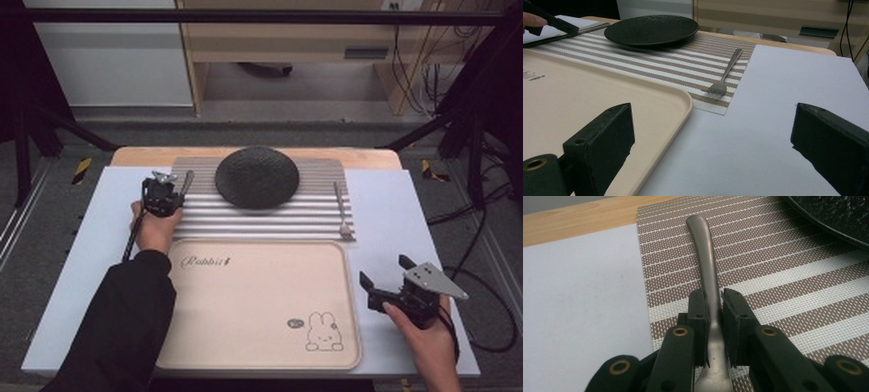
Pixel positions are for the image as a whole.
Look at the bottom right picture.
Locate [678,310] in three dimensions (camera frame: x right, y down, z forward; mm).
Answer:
(-11, 11, 115)

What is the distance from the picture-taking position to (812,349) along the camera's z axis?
9.8 centimetres

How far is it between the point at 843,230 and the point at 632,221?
194 millimetres

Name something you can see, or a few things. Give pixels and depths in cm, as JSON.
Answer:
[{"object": "smooth metal utensil handle", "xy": [706, 257], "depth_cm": 12.6}]

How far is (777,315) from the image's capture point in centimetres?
11.0

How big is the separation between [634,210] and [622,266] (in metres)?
0.11

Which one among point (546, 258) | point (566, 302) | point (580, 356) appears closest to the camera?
point (580, 356)

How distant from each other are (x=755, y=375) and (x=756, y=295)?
6.1 centimetres

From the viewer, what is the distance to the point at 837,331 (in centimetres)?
10.3

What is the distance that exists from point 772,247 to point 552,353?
0.17 meters

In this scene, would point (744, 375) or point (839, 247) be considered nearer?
point (744, 375)

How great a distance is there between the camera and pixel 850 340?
10.0 cm

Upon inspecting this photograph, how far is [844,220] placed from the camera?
0.13m

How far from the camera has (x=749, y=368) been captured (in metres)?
0.07

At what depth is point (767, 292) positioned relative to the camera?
4.67 inches

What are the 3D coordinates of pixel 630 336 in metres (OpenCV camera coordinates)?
(-0.040, 0.026, 0.108)

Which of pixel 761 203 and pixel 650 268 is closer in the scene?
pixel 650 268

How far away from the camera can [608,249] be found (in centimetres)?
14.9
